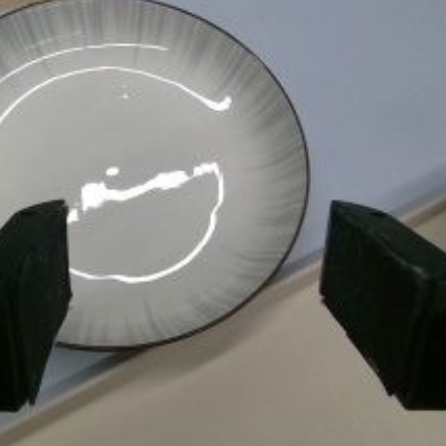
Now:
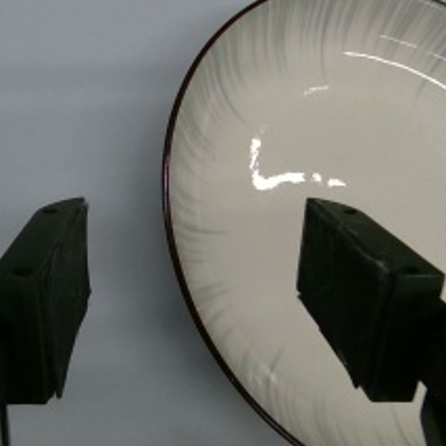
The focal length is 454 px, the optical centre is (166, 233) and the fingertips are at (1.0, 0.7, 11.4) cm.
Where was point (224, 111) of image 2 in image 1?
out of view
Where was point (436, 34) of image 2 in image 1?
[125, 15]
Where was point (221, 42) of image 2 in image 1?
out of view
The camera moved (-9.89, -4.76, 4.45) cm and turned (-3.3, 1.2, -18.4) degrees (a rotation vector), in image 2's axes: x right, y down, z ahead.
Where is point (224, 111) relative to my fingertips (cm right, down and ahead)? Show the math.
Match in image 1: out of view, so can't triangulate
Estimated depth ≈ 16.5 cm
Right of the camera = (x − centre x) × depth ÷ focal length = (224 − 166) × 16.5 ÷ 454 = 2.1 cm
Down from the camera = (y − centre y) × depth ÷ focal length = (111 − 233) × 16.5 ÷ 454 = -4.4 cm
Offset = (right, down, depth) − fingertips = (2.1, -4.4, 16.5) − (1.0, 0.7, 11.4) = (1.1, -5.1, 5.1) cm
Would the fingertips close on that exact spot? no
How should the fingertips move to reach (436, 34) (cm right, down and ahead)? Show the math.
Match in image 1: (125, 15)
Lens distortion: small
Corrected for the turn = (125, 15) rotated by (3.3, -1.2, 18.4) degrees = (192, -21)
Disparity in x = 192 − 436 = -244 px
Pixels from centre = 192 − 166 = 26 px
Depth = (focal length × move right − pixels from centre × move ahead) ÷ disparity = (454 × (-9.89) − 26 × 4.45) ÷ (-244) = (-4490.06 − 115.7) ÷ (-244) = -4605.76 ÷ (-244) = 18.9 cm
Right of the camera ≈ 11.4 cm
Down from the camera ≈ -8.4 cm
Offset = (right, down, depth) − fingertips = (11.4, -8.4, 18.9) − (1.0, 0.7, 11.4) = (10.4, -9.1, 7.5) cm
Would the fingertips close on that exact spot? no
